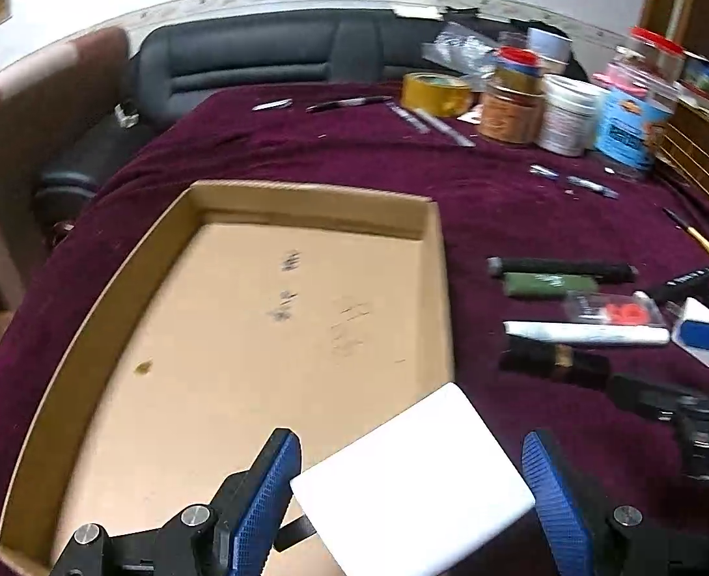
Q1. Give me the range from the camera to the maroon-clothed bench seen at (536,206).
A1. ~14.5 in

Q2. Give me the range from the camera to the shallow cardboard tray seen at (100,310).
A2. ~8.3 in

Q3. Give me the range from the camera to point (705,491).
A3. ~5.9 in

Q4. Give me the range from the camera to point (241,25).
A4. ~48.0 in

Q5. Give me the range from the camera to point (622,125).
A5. ~16.4 in

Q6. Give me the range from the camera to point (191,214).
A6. ~12.3 in

